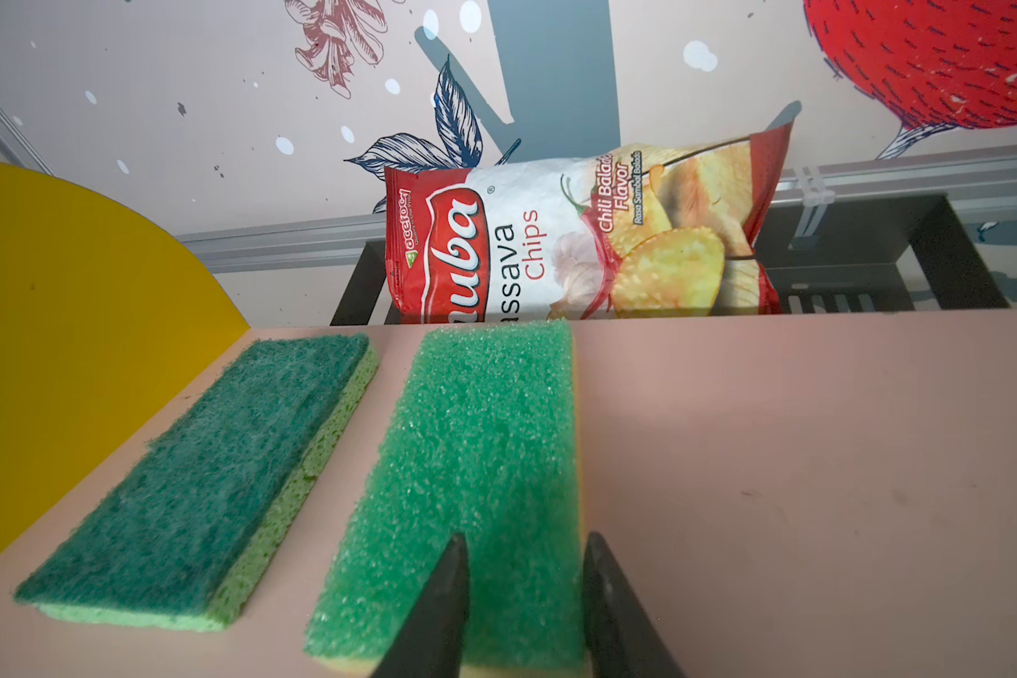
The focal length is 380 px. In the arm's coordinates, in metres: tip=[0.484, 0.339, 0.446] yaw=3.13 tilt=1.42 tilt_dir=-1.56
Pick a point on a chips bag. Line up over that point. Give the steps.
Chips bag: pixel (624, 234)
Going straight down, the gripper lands at: (524, 559)
Gap right in the image ≈ 0.061 m
Gap up in the image ≈ 0.167 m
Image right, in the arm's axes = (cos(yaw), sin(yaw)) = (cos(3.13), sin(3.13)) = (-1.000, 0.012)
Image up, in the arm's axes = (-sin(yaw), cos(yaw)) = (-0.012, -1.000)
Move = gap right × image right + gap up × image up = 0.061 × (-1.000, 0.012) + 0.167 × (-0.012, -1.000) = (-0.063, -0.166) m
New position = tip + move = (0.484, 0.339) + (-0.063, -0.166) = (0.421, 0.173) m
Distance to move = √((-0.063)² + (-0.166)²) = 0.178 m
Lined up to begin with (within 0.02 m)? 0.178 ≥ 0.02, so no
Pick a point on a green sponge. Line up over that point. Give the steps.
Green sponge: pixel (164, 559)
Going straight down, the gripper lands at: (524, 559)
Gap right in the image ≈ -0.113 m
Gap up in the image ≈ 0.011 m
Image right, in the arm's axes = (cos(yaw), sin(yaw)) = (cos(3.13), sin(3.13)) = (-1.000, 0.012)
Image up, in the arm's axes = (-sin(yaw), cos(yaw)) = (-0.012, -1.000)
Move = gap right × image right + gap up × image up = -0.113 × (-1.000, 0.012) + 0.011 × (-0.012, -1.000) = (0.113, -0.012) m
New position = tip + move = (0.484, 0.339) + (0.113, -0.012) = (0.597, 0.327) m
Distance to move = √(0.113² + (-0.012)²) = 0.114 m
Lined up to begin with (within 0.02 m)? 0.114 ≥ 0.02, so no
